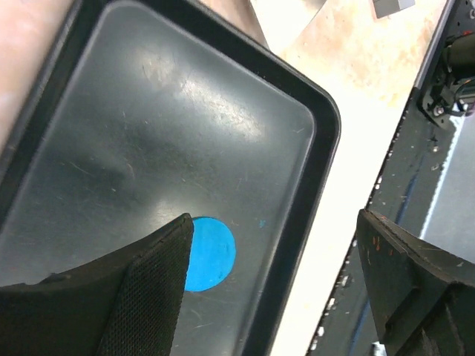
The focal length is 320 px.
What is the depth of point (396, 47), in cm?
40.5
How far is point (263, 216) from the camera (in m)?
0.312
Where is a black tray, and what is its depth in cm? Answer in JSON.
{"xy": [173, 125], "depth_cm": 25.8}
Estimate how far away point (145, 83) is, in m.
0.244
